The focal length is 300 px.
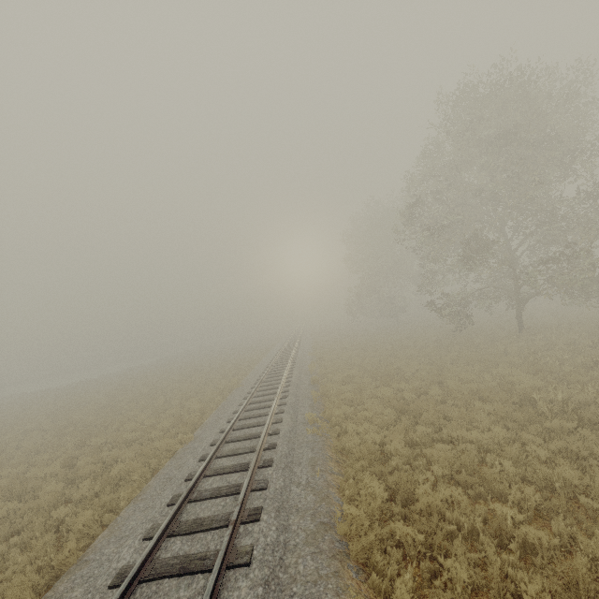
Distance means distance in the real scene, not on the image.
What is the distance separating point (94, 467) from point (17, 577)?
5091mm

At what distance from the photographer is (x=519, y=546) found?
204 inches

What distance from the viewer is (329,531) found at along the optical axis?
19.2ft

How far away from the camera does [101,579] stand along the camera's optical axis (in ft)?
18.0

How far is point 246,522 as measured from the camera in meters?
6.21

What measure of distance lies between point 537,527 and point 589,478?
148 centimetres

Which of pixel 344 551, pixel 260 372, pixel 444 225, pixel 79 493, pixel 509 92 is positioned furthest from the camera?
pixel 260 372

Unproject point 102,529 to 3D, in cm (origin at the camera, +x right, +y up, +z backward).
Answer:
(-527, -614, -801)

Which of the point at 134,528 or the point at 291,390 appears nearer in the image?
the point at 134,528

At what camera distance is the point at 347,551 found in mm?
5504

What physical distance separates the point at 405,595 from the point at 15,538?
9.87 m

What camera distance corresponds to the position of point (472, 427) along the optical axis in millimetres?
9344

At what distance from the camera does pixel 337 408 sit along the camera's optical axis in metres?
13.0

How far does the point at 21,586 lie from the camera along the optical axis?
5.86 m

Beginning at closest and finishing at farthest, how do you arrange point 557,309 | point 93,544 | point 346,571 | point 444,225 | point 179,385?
point 346,571 → point 93,544 → point 444,225 → point 179,385 → point 557,309

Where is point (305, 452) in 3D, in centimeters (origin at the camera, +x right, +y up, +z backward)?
(19, -469, -919)

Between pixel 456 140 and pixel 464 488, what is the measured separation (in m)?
18.7

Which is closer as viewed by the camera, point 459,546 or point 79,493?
point 459,546

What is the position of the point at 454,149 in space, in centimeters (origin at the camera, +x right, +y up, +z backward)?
(1032, 1001, -1995)

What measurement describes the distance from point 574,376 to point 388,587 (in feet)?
36.0

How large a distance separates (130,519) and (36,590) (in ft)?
5.91

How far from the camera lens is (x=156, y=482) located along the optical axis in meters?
9.03

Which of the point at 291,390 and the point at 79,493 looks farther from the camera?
the point at 291,390
